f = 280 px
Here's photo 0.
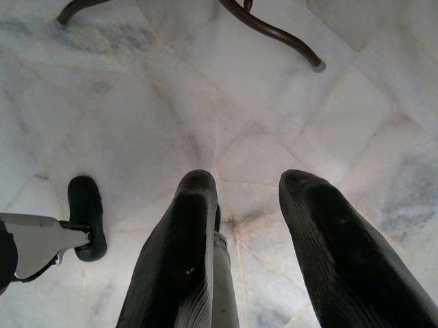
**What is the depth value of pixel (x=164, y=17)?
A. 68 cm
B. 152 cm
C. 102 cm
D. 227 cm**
A. 68 cm

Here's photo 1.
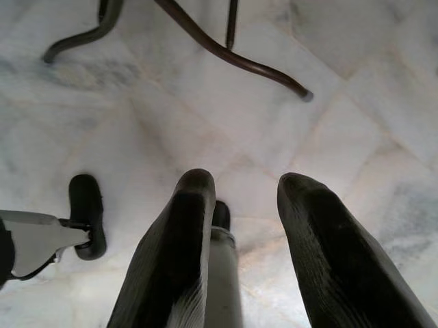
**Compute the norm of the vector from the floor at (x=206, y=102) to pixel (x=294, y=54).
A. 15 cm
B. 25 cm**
B. 25 cm

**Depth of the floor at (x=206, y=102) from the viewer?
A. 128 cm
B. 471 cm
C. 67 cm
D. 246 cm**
C. 67 cm

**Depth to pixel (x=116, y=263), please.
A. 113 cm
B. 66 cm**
B. 66 cm

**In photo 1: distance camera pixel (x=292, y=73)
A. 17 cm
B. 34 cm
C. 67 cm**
C. 67 cm

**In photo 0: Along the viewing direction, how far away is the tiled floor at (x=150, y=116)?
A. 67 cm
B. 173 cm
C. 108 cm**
A. 67 cm

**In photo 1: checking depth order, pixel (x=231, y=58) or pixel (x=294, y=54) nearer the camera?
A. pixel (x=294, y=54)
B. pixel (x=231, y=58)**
B. pixel (x=231, y=58)

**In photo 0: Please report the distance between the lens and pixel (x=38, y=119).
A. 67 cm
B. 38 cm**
A. 67 cm

